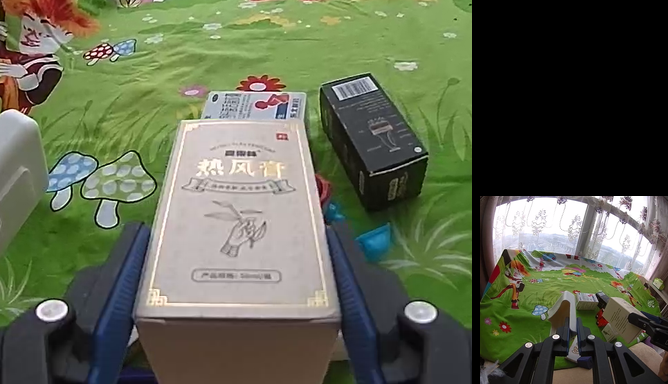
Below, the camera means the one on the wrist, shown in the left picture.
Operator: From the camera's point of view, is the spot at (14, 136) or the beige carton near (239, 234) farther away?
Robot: the spot at (14, 136)
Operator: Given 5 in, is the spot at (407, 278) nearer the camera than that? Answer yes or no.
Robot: no
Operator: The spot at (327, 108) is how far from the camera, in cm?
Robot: approximately 27.2 cm
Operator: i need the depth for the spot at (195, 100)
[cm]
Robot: approximately 34.9 cm
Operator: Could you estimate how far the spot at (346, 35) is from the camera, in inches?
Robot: approximately 14.8 in
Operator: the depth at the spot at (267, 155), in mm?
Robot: approximately 149 mm
